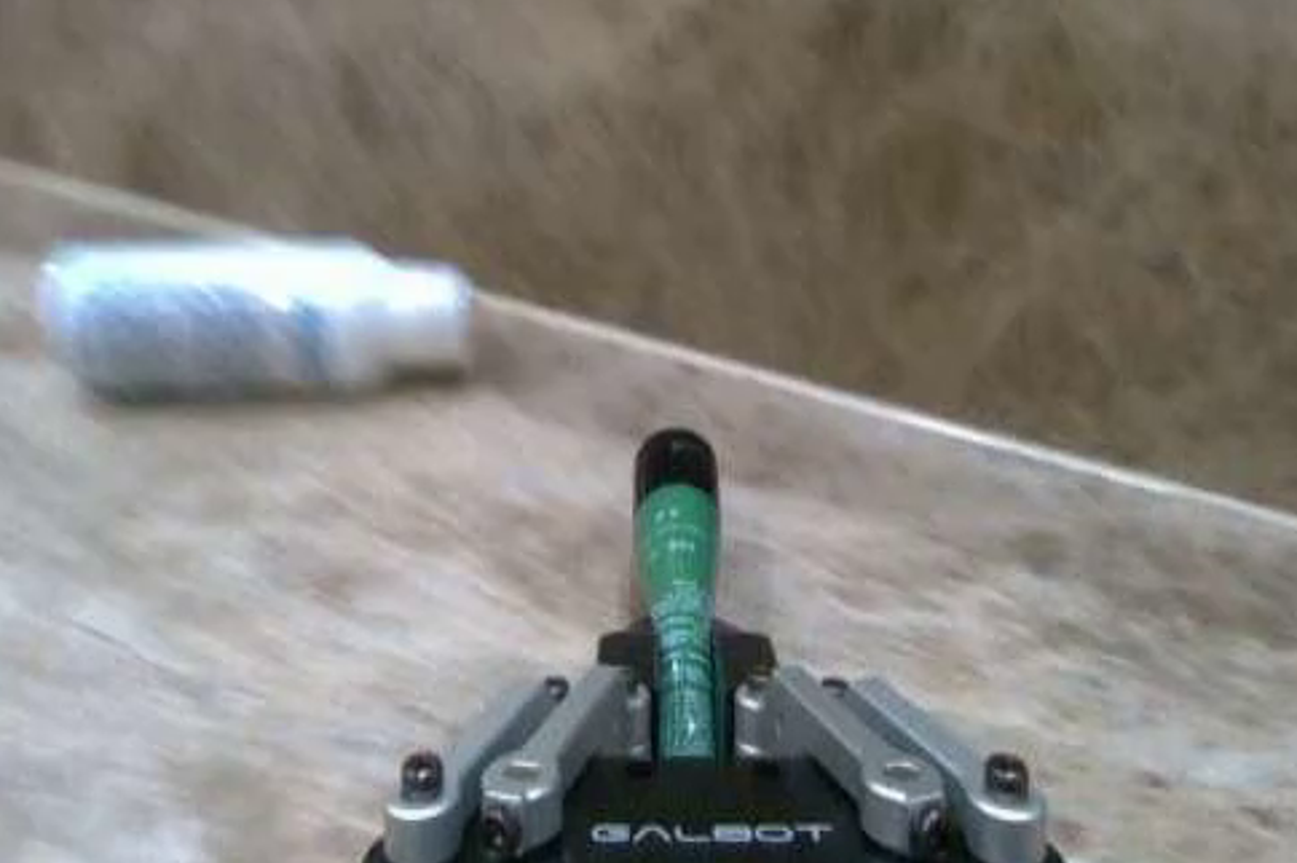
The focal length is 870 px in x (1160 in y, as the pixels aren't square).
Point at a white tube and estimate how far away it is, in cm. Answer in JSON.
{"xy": [255, 317], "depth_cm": 29.2}
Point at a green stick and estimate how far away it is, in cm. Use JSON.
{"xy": [676, 590], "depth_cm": 20.8}
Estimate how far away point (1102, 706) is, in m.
0.23
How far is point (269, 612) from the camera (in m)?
0.24
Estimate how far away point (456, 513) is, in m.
0.27
